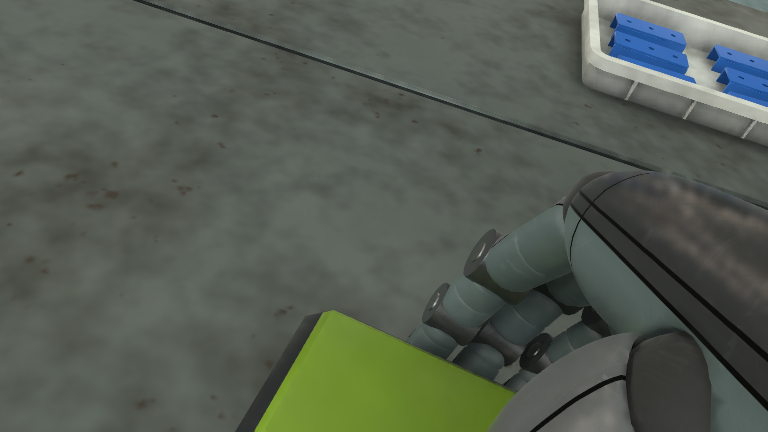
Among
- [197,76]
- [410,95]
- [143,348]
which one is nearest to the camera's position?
[143,348]

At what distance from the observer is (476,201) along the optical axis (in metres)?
0.565

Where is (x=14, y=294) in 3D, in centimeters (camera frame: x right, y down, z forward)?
(-24.7, 5.2, 39.0)

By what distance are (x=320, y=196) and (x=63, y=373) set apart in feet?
0.799

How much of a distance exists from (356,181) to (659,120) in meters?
0.454

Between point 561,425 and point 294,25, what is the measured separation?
0.719 meters

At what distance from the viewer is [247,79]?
0.628 metres

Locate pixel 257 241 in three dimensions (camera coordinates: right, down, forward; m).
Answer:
(-0.102, 0.020, 0.469)

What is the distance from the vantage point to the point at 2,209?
0.437m

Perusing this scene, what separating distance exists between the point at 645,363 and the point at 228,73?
60.8cm

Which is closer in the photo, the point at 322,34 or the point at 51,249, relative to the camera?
the point at 51,249

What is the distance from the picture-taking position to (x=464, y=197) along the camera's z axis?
565 mm

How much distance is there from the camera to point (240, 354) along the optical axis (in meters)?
0.394

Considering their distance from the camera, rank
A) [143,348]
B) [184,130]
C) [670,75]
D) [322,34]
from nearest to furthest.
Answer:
1. [143,348]
2. [184,130]
3. [322,34]
4. [670,75]

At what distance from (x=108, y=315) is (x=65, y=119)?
8.78 inches

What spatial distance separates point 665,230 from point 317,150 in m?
0.487

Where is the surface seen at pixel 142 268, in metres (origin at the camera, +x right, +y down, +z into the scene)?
(-0.176, 0.038, 0.427)

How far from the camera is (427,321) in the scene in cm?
20.8

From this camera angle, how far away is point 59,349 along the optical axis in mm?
370

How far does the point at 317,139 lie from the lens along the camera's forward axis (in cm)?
58.0

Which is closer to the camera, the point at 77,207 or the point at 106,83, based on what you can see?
the point at 77,207

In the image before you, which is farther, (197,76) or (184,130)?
(197,76)

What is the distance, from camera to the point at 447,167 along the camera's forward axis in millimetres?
593
